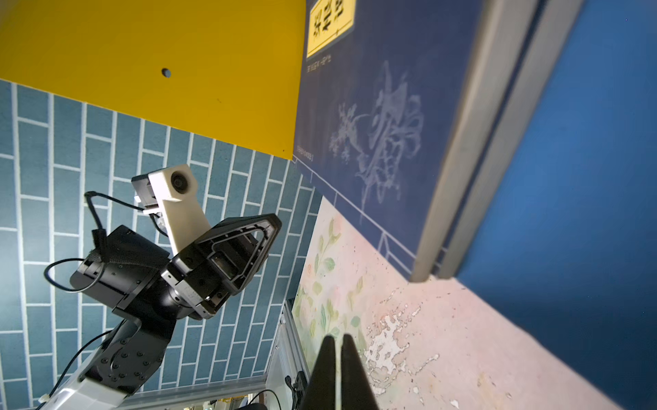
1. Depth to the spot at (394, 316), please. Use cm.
30 centimeters or so.
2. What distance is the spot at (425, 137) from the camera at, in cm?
That's 7 centimeters.
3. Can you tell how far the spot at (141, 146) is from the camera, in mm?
Looks like 446 millimeters.
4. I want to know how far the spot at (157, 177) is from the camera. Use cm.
It's 21 centimeters away.
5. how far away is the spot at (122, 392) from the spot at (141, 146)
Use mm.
About 390 millimeters, straight-line.
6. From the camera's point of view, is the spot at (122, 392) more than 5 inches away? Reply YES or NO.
YES
